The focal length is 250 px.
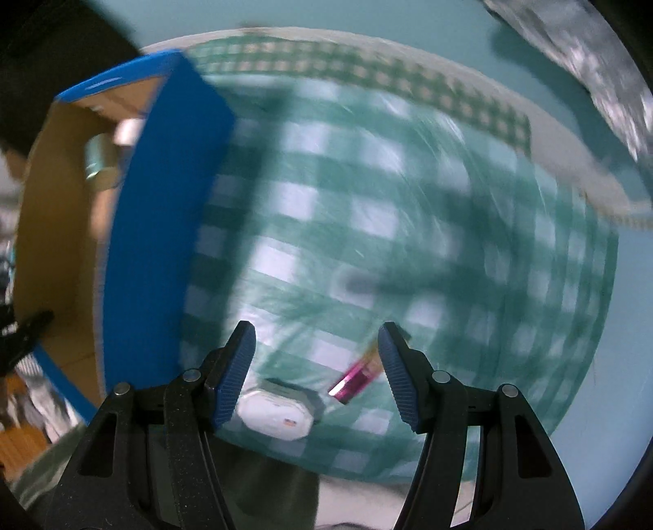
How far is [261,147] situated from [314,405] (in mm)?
243

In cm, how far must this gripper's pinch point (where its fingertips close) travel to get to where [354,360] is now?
9.5

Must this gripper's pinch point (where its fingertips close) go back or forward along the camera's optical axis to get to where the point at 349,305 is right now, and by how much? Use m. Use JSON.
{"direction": "forward", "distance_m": 0.076}

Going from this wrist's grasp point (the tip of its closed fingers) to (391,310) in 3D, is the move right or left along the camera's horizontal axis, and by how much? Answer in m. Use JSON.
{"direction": "right", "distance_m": 0.061}

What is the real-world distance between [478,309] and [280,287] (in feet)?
0.594

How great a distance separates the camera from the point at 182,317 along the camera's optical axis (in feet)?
0.719

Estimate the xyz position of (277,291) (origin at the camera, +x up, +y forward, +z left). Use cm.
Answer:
(-2.3, 21.1, 3.3)

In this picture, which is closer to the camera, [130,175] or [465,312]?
[130,175]

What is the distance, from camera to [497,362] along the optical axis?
192 mm

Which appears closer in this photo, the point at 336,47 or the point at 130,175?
the point at 130,175

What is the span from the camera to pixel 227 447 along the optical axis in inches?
8.58

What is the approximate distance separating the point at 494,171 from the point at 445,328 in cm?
15.9

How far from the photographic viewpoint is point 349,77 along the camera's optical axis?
0.663 feet

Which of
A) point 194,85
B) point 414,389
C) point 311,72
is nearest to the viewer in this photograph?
point 414,389

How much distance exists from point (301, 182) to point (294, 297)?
97 millimetres

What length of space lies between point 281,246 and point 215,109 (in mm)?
135

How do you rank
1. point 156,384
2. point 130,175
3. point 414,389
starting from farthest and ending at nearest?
point 156,384, point 130,175, point 414,389

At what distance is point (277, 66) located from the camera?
207 millimetres

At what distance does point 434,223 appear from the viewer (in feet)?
0.646

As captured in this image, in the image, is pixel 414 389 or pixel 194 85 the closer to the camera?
pixel 414 389

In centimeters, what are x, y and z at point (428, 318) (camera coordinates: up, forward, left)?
(-4.8, 19.9, -9.7)

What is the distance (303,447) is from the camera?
0.695 ft

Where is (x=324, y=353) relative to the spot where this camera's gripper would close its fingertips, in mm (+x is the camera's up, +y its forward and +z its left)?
(-41, 79, -6)

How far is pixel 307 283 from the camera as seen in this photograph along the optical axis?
0.683 ft

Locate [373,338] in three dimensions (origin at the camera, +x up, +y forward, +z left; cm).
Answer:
(-6.4, 20.4, -4.8)

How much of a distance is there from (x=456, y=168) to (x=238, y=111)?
216 mm

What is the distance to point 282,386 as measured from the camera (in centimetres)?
20.9
